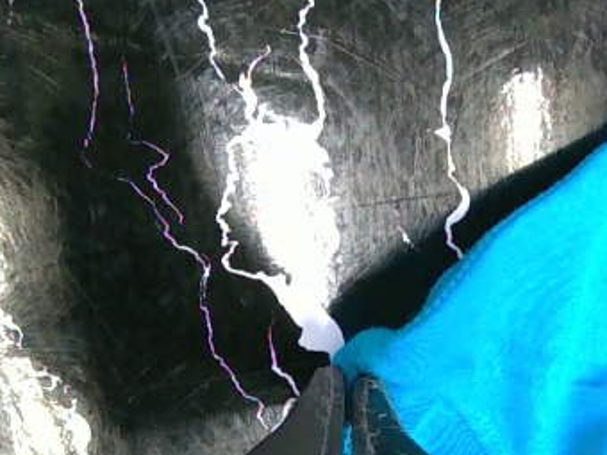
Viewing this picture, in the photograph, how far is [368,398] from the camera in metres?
0.121

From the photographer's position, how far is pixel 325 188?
0.452ft

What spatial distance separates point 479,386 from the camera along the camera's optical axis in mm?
155

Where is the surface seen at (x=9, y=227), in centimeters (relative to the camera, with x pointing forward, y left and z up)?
(12.5, 5.1, 0.0)

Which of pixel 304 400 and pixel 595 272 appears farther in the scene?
pixel 595 272

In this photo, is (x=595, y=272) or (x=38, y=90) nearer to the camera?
(x=38, y=90)

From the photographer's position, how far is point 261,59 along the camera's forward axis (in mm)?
129

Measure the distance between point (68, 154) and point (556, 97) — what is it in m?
0.097

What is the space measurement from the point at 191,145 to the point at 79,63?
0.022 meters

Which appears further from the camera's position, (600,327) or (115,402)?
(600,327)

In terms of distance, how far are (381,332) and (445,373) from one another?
0.78 inches

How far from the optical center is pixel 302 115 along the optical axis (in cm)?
13.3

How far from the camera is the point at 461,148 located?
0.143 m

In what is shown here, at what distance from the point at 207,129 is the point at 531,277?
0.246ft

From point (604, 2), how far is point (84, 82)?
0.336 ft

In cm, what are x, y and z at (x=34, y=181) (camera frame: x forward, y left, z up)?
(12.4, 4.6, 0.8)

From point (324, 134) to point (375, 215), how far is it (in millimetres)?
20

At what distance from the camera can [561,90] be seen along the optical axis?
14.5 cm

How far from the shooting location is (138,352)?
13.7 centimetres

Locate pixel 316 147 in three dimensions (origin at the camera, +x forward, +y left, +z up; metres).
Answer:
(0.135, -0.003, 0.015)

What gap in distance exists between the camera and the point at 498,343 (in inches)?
6.03
